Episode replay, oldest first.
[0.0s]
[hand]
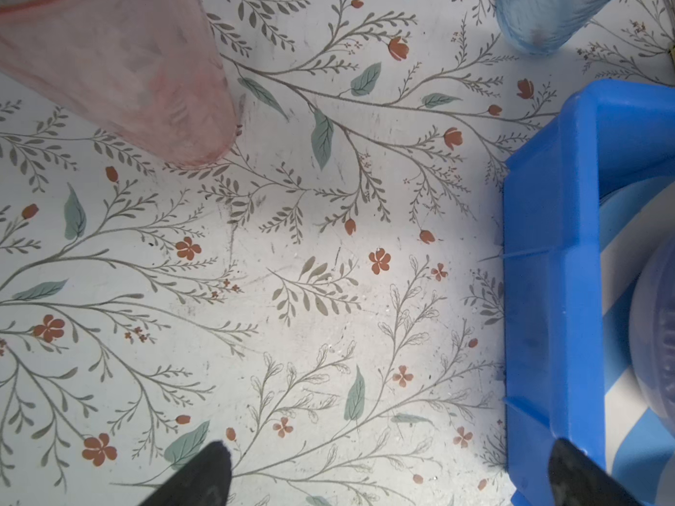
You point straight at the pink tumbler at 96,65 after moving 9.5 centimeters to the left and 9.7 centimeters up.
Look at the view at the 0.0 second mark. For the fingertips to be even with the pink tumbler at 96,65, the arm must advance 6.6 centimeters.
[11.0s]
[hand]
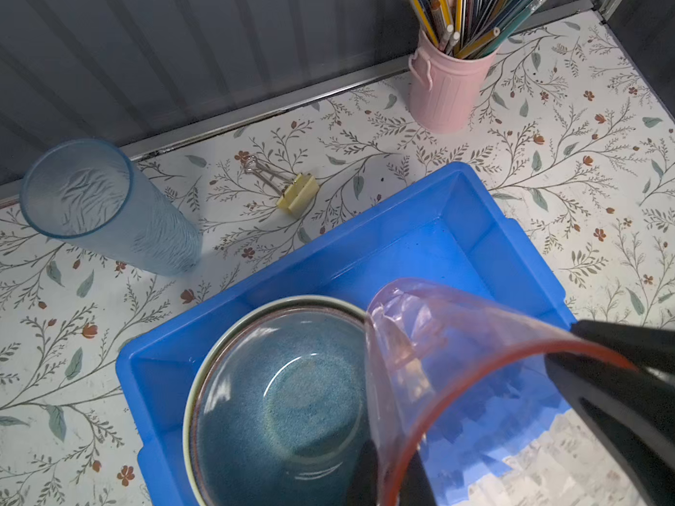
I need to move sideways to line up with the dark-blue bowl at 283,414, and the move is 8.2 centimeters to the left.
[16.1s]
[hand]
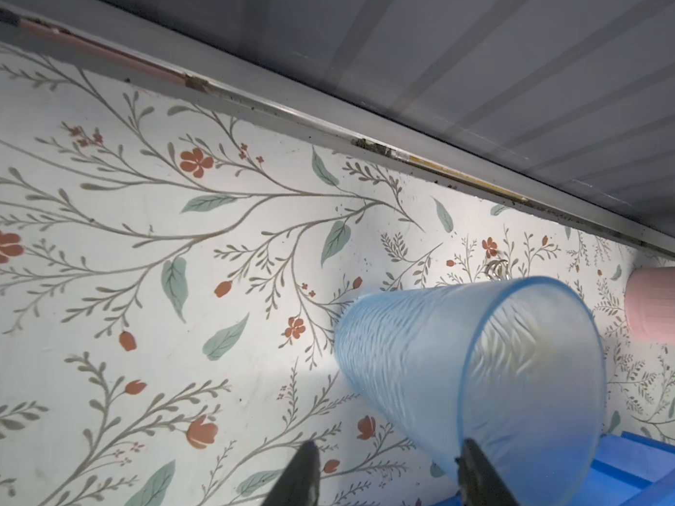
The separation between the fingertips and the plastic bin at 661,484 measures 29.5 centimeters.
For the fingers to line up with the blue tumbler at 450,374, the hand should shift 2.2 centimeters to the right.
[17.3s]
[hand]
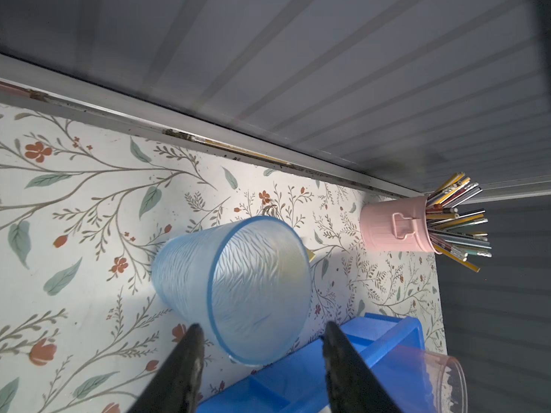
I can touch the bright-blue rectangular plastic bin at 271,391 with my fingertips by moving 1.2 centimeters to the right, 19.0 centimeters down and 8.0 centimeters forward.
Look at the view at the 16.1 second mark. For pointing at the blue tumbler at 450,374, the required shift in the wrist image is up.
